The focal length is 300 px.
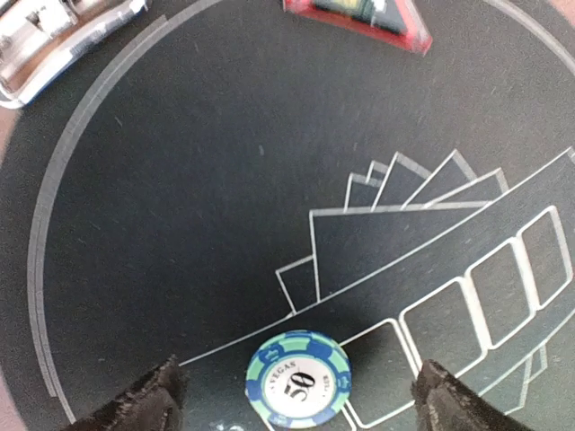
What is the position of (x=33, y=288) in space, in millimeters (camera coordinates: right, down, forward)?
(-130, 32, 109)

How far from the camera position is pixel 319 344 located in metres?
0.104

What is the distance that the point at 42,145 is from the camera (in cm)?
11.1

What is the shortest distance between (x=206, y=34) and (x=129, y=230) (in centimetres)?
9.3

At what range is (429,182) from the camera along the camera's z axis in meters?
0.117

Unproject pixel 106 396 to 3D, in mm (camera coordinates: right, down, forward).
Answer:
(-90, 82, 109)

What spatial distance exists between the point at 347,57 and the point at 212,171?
0.076 m

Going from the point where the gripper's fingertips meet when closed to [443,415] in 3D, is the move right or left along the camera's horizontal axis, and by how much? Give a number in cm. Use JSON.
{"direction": "right", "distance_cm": 4.4}

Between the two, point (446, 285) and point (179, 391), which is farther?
point (446, 285)

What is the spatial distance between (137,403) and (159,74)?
0.414 feet

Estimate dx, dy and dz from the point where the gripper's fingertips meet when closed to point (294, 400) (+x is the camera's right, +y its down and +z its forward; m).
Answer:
(-0.002, 0.014, 0.009)

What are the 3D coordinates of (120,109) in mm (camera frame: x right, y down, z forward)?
(-78, -51, 113)

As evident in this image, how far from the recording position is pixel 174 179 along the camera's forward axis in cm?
11.3

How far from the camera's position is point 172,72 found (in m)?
0.114

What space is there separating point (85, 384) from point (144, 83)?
0.145 m

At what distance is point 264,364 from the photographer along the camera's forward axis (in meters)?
0.103

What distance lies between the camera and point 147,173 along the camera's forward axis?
0.370ft

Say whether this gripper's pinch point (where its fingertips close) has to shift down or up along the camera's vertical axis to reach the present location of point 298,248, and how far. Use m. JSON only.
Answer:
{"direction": "up", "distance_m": 0.044}

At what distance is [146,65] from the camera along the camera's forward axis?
114mm

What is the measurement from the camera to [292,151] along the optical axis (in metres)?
0.115

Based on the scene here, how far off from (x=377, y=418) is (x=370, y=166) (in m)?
0.110

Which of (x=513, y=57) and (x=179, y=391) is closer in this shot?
(x=179, y=391)

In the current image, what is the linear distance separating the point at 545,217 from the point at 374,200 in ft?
0.323

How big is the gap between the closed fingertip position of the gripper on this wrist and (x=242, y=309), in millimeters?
35
